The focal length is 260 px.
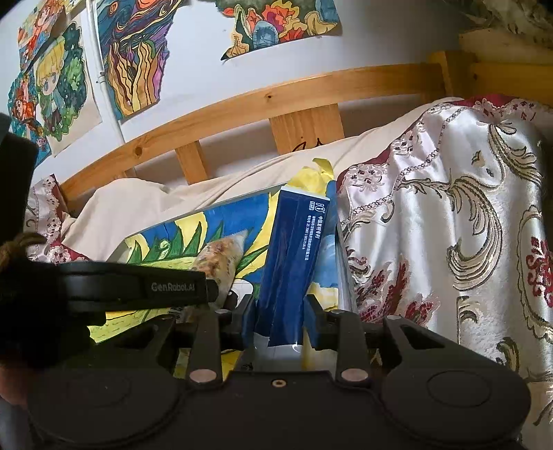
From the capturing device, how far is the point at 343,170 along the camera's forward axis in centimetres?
30.5

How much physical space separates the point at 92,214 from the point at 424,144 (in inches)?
22.93

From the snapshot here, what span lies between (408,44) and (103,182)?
28.37 inches

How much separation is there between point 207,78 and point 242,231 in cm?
34.4

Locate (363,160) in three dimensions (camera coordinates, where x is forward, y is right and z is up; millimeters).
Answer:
(309, 108, 101)

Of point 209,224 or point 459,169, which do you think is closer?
point 459,169

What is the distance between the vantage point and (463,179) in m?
0.17

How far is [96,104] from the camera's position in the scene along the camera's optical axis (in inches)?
17.87

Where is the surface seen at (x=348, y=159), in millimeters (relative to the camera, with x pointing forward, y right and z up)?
(320, 90, 105)

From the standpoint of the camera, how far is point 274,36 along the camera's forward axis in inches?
14.78

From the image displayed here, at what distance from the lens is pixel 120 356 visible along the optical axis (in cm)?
5.7

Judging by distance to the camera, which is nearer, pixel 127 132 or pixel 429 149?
pixel 429 149

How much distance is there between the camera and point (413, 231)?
0.18 metres

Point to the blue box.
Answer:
(297,249)

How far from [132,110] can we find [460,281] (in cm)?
64.7

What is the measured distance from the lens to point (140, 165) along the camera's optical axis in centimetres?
47.3

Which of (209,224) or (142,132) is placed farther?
(142,132)

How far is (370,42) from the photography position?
1.173 feet
